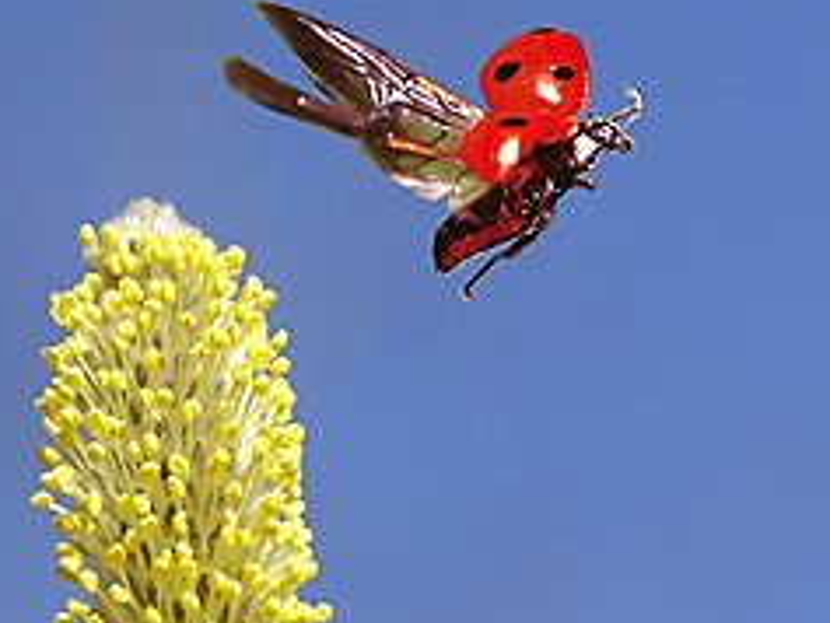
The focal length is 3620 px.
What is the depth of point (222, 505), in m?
0.151
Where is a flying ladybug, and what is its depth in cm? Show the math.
Location: (453, 131)
Endpoints: (225, 61), (632, 148)
Span in pixels = √((632 − 225)² + (148 − 61)²) = 416 px
Actual span ≈ 1.4 cm
Distance = focal length × actual span ÷ span in pixels = 3620 × 1.4 ÷ 416 = 12.2 cm
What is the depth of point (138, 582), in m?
0.151
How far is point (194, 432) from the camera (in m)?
0.150
